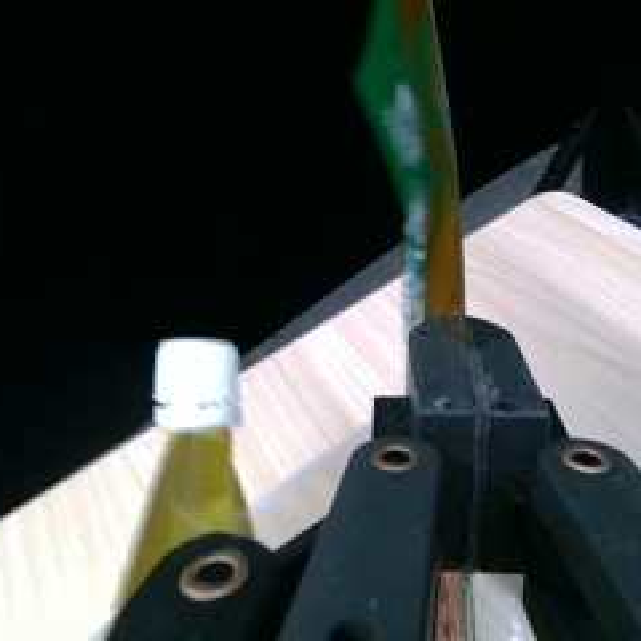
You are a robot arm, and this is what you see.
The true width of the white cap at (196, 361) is 1.9 centimeters.
